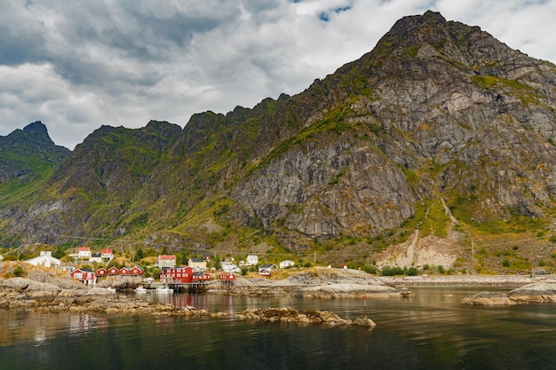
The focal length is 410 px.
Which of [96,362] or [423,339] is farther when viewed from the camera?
[423,339]

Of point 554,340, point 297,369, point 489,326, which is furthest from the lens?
point 489,326

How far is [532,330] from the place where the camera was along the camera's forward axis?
193 feet

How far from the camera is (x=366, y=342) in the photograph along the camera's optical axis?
5066 centimetres

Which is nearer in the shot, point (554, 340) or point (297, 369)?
point (297, 369)

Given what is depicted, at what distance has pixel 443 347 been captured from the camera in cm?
4741

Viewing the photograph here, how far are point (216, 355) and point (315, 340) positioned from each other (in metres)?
14.1

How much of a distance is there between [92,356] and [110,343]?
668 cm

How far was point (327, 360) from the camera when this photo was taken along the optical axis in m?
41.8

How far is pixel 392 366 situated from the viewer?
39.4 m

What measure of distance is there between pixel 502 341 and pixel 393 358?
18.2 m

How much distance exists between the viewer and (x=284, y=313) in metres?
72.0

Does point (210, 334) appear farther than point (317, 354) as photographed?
Yes

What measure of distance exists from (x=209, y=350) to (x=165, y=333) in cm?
1400

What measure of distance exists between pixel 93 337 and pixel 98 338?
44.0 inches

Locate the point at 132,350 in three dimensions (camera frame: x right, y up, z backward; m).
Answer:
(-16.72, -19.12, -47.00)

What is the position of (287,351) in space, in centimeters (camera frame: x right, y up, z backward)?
(105, -1876, -4588)

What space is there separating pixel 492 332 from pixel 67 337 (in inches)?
2319

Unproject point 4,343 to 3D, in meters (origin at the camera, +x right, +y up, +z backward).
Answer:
(-35.02, -20.39, -52.34)

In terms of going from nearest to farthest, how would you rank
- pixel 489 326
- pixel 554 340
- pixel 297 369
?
pixel 297 369
pixel 554 340
pixel 489 326

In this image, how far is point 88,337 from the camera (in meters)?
55.9

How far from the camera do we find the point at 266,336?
181ft

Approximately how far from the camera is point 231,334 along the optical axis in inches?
2249
